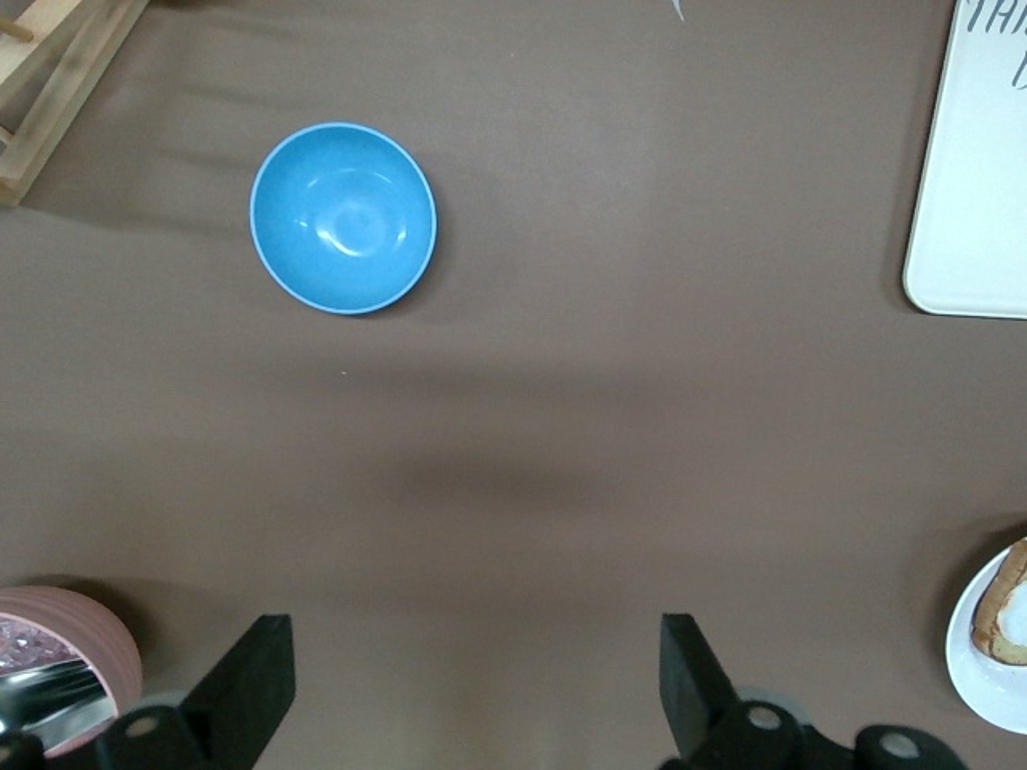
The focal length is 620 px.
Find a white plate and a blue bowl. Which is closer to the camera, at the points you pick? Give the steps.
White plate: at (992, 688), depth ~ 59.4 cm
Blue bowl: at (344, 217), depth ~ 49.2 cm
Depths: 49.2 < 59.4
Closer to the camera: blue bowl
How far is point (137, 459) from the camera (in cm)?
54.0
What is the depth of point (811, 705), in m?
0.616
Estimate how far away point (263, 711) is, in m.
0.134
